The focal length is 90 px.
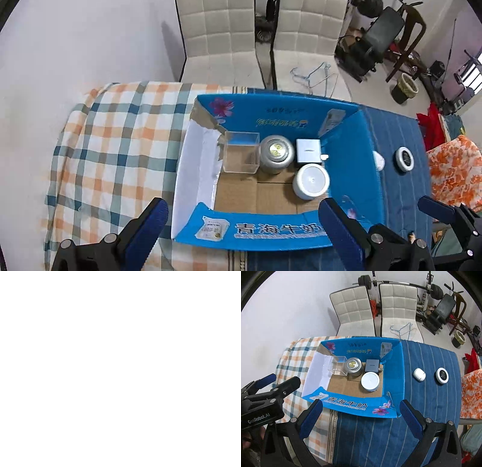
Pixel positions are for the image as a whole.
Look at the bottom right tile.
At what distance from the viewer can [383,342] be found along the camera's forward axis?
12.65 inches

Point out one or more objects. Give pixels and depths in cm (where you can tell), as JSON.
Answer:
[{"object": "bin", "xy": [458, 339]}, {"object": "silver tin", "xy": [353, 366], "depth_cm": 36.1}, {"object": "white round jar", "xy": [370, 382], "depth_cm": 33.9}, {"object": "clear plastic cube", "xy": [338, 366]}, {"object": "open blue cardboard box", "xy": [346, 403], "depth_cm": 30.7}, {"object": "grey-white charger", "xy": [371, 365], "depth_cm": 36.8}]

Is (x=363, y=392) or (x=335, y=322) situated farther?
(x=335, y=322)

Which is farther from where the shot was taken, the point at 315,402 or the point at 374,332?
the point at 374,332

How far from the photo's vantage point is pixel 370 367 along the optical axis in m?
0.365

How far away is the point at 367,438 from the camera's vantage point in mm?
307

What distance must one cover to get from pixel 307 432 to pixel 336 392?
0.335 metres

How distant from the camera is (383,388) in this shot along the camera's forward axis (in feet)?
1.171

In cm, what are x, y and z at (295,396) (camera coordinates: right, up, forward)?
(-38.9, -13.7, 44.4)

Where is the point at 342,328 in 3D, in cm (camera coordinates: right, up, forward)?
(-21.8, 53.9, 100.6)

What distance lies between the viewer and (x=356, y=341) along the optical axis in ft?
1.137

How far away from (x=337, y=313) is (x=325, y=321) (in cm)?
20.0

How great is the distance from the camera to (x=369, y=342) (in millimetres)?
336

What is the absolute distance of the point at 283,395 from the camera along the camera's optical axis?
8.6 cm

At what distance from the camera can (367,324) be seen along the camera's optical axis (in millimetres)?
933

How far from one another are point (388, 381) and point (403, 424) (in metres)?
0.186

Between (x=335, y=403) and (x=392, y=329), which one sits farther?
(x=392, y=329)

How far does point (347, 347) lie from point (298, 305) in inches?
28.65
